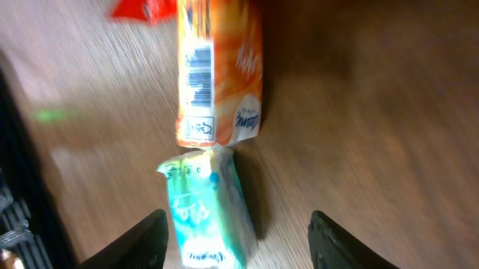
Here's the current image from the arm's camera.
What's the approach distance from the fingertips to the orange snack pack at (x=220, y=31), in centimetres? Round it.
4 centimetres
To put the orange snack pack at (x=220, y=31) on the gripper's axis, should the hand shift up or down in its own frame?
up
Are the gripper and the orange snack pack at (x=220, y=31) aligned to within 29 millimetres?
no
